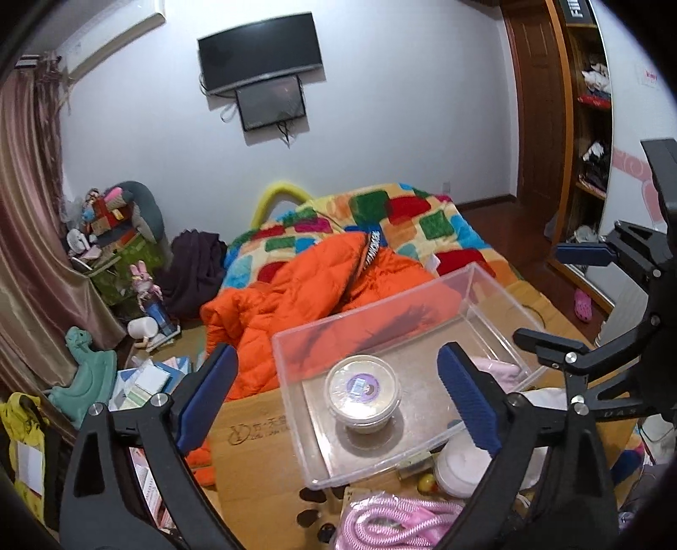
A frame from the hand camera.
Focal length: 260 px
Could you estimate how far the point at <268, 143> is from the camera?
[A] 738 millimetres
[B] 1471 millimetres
[B]
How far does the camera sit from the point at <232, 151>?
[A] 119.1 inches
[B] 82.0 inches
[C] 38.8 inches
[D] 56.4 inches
[D]
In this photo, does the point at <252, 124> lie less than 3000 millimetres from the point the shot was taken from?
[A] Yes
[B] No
[A]
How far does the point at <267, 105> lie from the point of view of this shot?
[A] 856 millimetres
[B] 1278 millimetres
[B]
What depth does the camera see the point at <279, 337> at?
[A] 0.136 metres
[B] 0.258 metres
[B]
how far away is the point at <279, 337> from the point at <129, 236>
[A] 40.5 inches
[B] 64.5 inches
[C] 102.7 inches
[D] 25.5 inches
[B]
